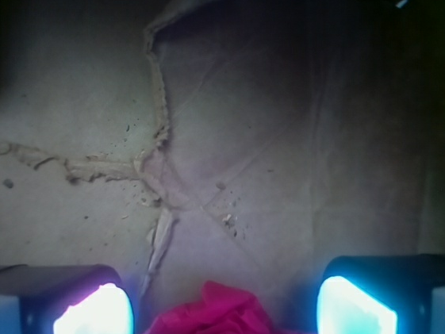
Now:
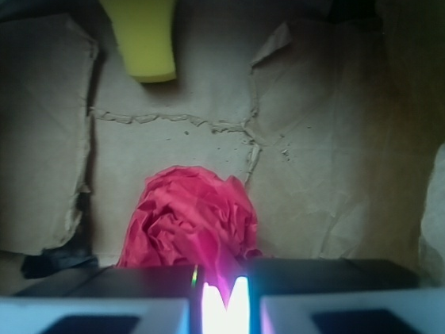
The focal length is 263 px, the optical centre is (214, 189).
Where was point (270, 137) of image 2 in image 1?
[197, 191]
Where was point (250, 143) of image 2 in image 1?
[155, 204]
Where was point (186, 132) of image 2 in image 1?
[9, 183]
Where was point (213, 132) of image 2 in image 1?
[73, 181]
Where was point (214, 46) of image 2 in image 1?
[79, 4]
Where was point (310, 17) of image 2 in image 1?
out of view
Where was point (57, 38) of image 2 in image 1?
out of view
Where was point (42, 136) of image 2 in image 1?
out of view
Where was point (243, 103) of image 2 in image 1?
[140, 120]
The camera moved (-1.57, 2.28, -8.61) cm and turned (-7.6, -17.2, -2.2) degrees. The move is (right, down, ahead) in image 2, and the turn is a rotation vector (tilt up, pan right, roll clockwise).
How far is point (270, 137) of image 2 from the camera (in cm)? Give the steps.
Same point in image 1: (197, 191)
Lens distortion: small
With the camera's turn undone = (197, 191) rotated by (7.6, 17.2, 2.2) degrees = (278, 156)
Parallax in y = 156 - 137 = 19 px
Pixels from centre = 156 - 189 = -33 px
Depth = (focal length × move down - pixels from centre × move ahead) / parallax = (263 × 2.28 - (-33) × (-8.61)) / 19 = (599.64 - 284.13) / 19 = 315.51 / 19 = 16.6 cm
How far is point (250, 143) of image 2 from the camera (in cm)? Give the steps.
Same point in image 1: (155, 204)
Lens distortion: small
With the camera's turn undone = (155, 204) rotated by (7.6, 17.2, 2.2) degrees = (235, 168)
Parallax in y = 168 - 143 = 25 px
Pixels from centre = 168 - 189 = -21 px
Depth = (focal length × move down - pixels from centre × move ahead) / parallax = (263 × 2.28 - (-21) × (-8.61)) / 25 = (599.64 - 180.81) / 25 = 418.83 / 25 = 16.8 cm
